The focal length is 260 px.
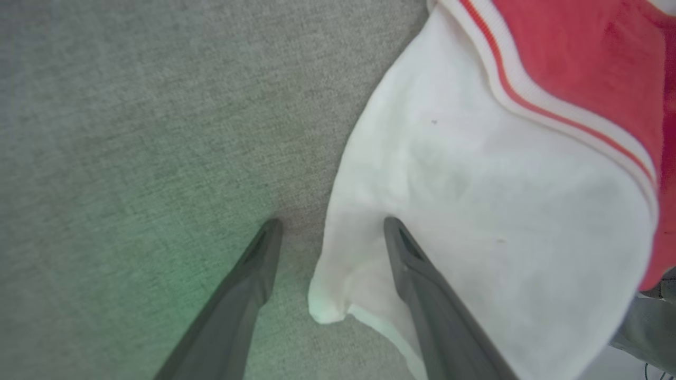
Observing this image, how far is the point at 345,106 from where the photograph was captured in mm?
91

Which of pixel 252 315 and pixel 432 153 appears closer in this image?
pixel 252 315

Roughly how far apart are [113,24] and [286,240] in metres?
0.084

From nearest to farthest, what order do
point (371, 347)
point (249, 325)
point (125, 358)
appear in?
point (249, 325), point (125, 358), point (371, 347)

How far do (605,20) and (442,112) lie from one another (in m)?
0.083

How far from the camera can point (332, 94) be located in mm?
89

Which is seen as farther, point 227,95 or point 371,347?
point 371,347

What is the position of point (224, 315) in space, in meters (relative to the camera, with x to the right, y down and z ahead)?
(-0.029, 0.029, 0.065)

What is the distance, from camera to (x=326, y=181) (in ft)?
0.313

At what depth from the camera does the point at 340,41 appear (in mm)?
86

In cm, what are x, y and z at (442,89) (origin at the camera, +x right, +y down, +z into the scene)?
(3.7, -4.1, 9.3)

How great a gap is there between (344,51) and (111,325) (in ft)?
0.417

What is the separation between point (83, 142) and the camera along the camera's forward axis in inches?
2.94

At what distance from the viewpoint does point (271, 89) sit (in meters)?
0.084

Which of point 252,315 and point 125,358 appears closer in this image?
point 252,315

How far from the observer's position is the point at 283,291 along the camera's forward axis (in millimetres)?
104

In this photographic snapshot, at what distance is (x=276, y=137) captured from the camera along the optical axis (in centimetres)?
8.8

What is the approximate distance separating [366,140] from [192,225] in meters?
0.067

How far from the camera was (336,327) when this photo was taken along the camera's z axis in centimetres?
11.6

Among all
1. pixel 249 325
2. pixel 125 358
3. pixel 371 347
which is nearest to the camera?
pixel 249 325

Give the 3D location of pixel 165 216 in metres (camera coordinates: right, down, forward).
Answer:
(-0.058, 0.005, 0.085)

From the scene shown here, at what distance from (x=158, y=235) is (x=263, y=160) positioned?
0.044 m

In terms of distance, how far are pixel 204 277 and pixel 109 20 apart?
8.5 cm
